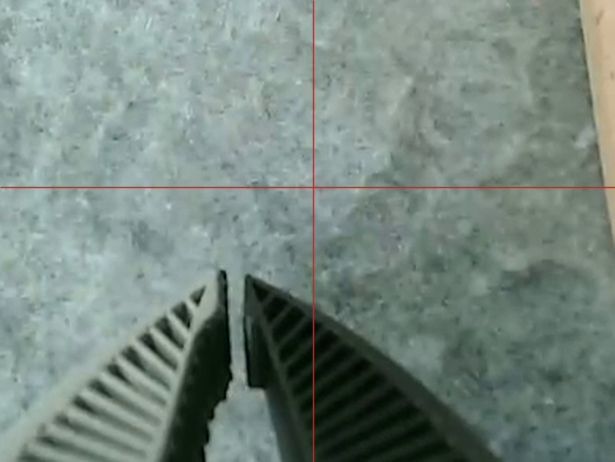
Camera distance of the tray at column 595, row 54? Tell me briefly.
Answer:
14.7 cm from the camera.
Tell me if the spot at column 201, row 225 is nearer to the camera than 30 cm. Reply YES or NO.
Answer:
YES
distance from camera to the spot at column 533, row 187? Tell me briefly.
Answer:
Depth: 14.9 cm.
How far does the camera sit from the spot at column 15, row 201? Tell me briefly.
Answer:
Estimated at 15.2 cm.
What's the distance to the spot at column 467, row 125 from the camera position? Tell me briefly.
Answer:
Close to 15.1 cm.
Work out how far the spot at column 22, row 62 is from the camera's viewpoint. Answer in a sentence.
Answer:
It's about 15.5 cm away.
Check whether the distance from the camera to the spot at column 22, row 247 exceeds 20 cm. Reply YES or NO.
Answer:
NO
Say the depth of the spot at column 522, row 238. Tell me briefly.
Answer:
About 14.8 cm from the camera.
